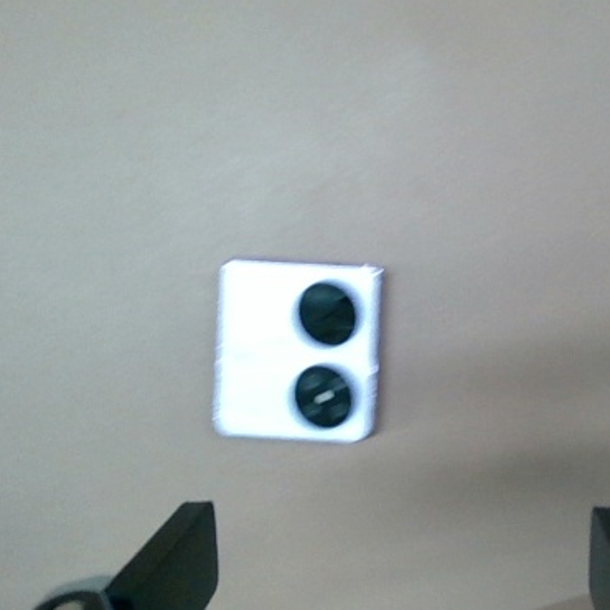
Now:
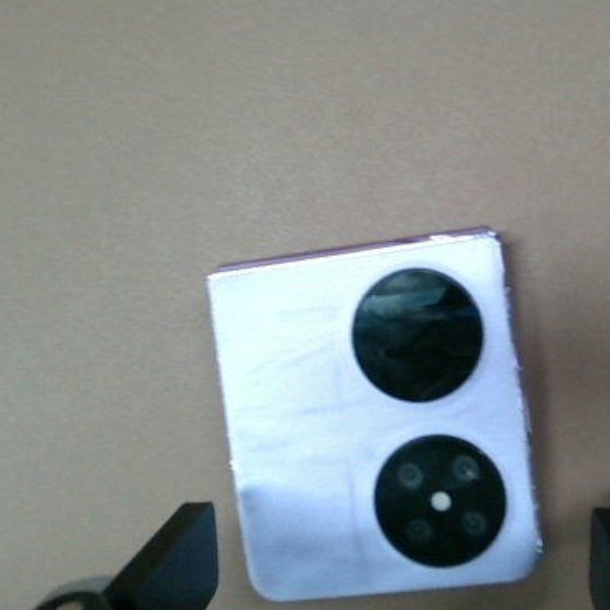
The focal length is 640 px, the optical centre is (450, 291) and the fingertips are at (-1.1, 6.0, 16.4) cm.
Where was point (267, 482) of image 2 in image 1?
[237, 374]
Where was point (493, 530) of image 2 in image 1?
[346, 416]
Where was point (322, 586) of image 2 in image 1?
[254, 429]
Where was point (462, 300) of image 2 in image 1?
[350, 303]
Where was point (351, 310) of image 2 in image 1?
[298, 295]
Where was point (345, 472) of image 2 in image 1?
[278, 375]
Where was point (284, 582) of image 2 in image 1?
[234, 425]
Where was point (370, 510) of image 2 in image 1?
[286, 396]
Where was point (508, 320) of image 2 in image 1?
[372, 317]
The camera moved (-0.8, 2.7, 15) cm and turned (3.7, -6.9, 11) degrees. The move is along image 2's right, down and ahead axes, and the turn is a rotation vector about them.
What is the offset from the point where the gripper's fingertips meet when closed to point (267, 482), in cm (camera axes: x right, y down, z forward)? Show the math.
Same point in image 1: (237, 374)
Lens distortion: small
Corrected for the turn = (237, 374) rotated by (-3.7, 6.9, -11) degrees = (340, 444)
Parallax in x = 340 - 267 = 73 px
Pixels from centre = 340 - 450 = -110 px
Depth = (focal length · move right - pixels from centre · move ahead) / parallax = (640 · (-0.8) - (-110) · 15) / 73 = (-512 - (-1650)) / 73 = 1138 / 73 = 15.6 cm
Right of the camera = (x - centre x) · depth / focal length = (267 - 450) · 15.6 / 640 = -4.5 cm
Down from the camera = (y - centre y) · depth / focal length = (482 - 291) · 15.6 / 640 = 4.7 cm
Offset = (right, down, depth) - fingertips = (-4.5, 4.7, 15.6) - (-1.1, 6.0, 16.4) = (-3.4, -1.3, -0.8) cm
Would closing now pinch that exact spot? maybe
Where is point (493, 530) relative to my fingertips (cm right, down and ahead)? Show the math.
Same point in image 1: (346, 416)
Lens distortion: small
Corrected for the turn = (346, 416) rotated by (-3.7, 6.9, -11) degrees = (452, 468)
Parallax in y = 468 - 530 = -62 px
Pixels from centre = 468 - 291 = 177 px
Depth = (focal length · move down - pixels from centre · move ahead) / parallax = (640 · 2.7 - 177 · 15) / (-62) = (1728 - 2655) / (-62) = -927 / (-62) = 15.0 cm
Right of the camera = (x - centre x) · depth / focal length = (493 - 450) · 15.0 / 640 = 1.0 cm
Down from the camera = (y - centre y) · depth / focal length = (530 - 291) · 15.0 / 640 = 5.6 cm
Offset = (right, down, depth) - fingertips = (1.0, 5.6, 15.0) - (-1.1, 6.0, 16.4) = (2.1, -0.4, -1.4) cm
Would closing now pinch that exact spot? maybe
